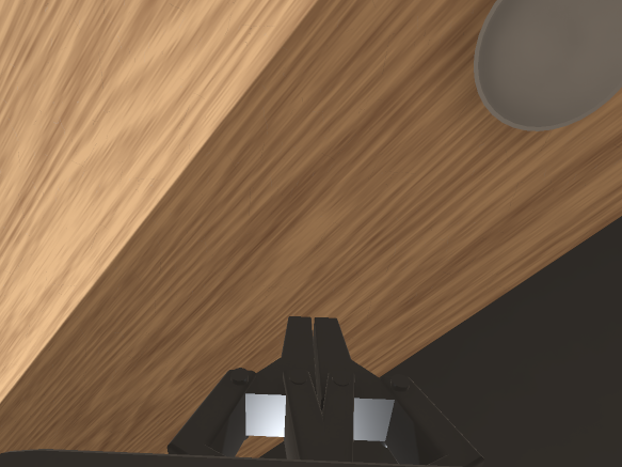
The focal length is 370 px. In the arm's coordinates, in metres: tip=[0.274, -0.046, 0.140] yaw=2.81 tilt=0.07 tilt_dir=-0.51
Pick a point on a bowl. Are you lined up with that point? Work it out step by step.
Bowl: pixel (548, 58)
Where the gripper would land: (316, 172)
Gap right in the image ~ 0.168 m
Gap up in the image ~ 0.096 m
Image right, in the arm's axes = (cos(yaw), sin(yaw)) = (cos(2.81), sin(2.81)) = (-0.946, 0.326)
Image up, in the arm's axes = (-sin(yaw), cos(yaw)) = (-0.326, -0.946)
Move = gap right * image right + gap up * image up = 0.168 * (-0.946, 0.326) + 0.096 * (-0.326, -0.946) = (-0.190, -0.036) m
New position = tip + move = (0.274, -0.046) + (-0.190, -0.036) = (0.084, -0.082) m
Length of the move = sqrt((-0.190)**2 + (-0.036)**2) = 0.193 m
Lined up (within 0.02 m)? 0.193 >= 0.02, so no
